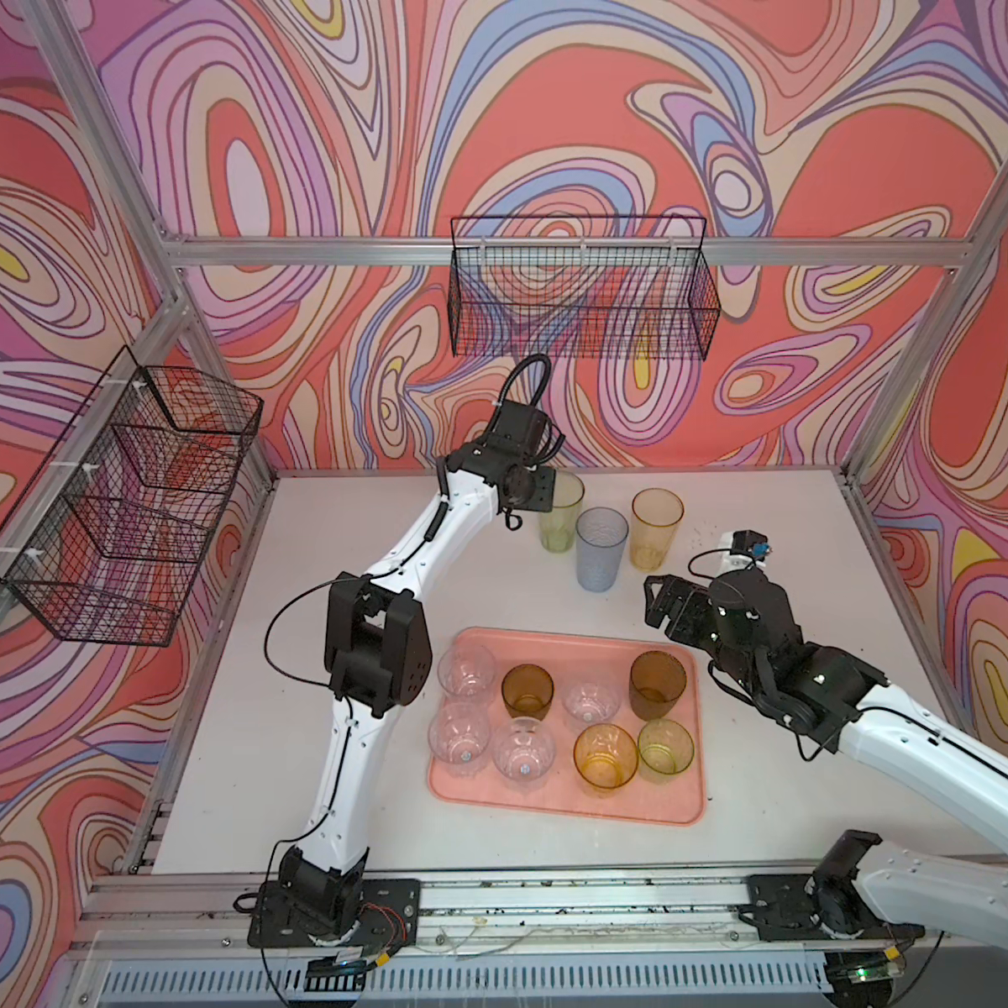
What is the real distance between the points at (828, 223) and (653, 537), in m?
0.53
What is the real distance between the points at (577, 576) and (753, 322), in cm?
52.3
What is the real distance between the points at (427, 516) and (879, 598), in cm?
82.4
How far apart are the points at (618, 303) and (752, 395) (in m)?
0.32
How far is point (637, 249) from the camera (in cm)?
89.4
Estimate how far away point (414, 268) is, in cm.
96.0
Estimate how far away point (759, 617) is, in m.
0.56
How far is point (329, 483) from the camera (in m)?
1.26
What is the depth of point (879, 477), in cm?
120.0
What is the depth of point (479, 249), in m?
0.89
